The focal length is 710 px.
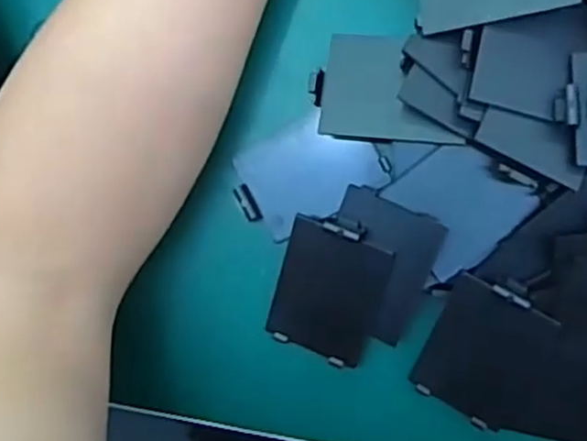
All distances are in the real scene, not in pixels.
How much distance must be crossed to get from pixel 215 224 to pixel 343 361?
0.084 meters

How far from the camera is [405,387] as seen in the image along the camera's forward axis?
12.46 inches

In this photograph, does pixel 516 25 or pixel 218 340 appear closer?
pixel 516 25

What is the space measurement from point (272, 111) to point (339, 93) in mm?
34

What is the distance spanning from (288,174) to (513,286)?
110mm

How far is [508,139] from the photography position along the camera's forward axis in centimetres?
27.4

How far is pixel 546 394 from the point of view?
297mm

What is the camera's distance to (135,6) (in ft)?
0.877

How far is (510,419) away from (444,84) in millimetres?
147

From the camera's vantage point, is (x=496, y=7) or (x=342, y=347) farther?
(x=342, y=347)

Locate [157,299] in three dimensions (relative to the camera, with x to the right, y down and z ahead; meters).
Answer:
(-0.060, 0.035, 0.317)

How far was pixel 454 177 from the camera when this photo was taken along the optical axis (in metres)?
0.300

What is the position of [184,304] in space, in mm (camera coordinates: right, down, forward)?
(-49, 38, 320)

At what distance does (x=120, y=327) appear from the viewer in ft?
1.020

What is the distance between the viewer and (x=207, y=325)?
322mm

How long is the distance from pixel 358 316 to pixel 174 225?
0.091 metres

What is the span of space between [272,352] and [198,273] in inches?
1.94

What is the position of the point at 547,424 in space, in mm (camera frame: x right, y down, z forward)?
(110, 89, 301)

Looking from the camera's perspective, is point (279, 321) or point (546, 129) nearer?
point (546, 129)

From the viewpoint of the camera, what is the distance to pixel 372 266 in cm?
29.7

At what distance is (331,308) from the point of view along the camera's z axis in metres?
0.307
